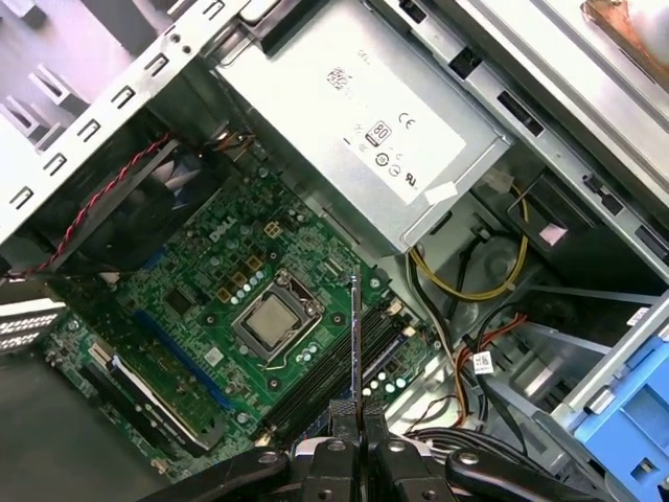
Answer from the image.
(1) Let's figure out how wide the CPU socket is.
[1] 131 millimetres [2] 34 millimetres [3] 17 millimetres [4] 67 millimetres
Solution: 4
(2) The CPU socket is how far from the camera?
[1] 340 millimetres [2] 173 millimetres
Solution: 1
